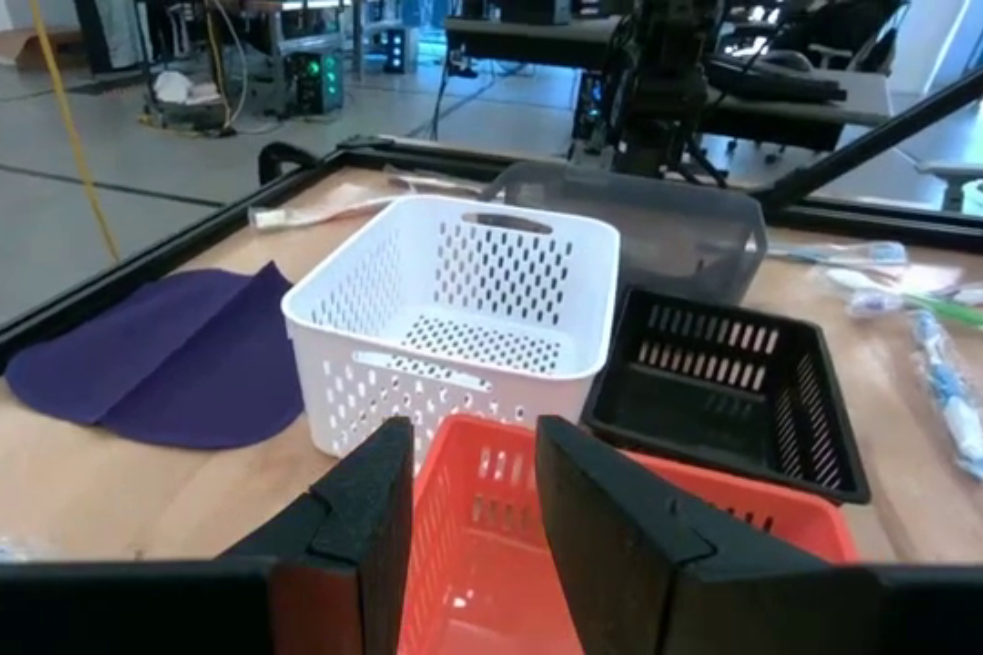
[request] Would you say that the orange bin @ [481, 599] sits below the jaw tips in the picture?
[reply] yes
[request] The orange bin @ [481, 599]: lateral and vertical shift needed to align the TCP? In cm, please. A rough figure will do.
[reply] right 2 cm, then down 13 cm
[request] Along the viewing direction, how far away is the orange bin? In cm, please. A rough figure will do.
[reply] roughly 24 cm
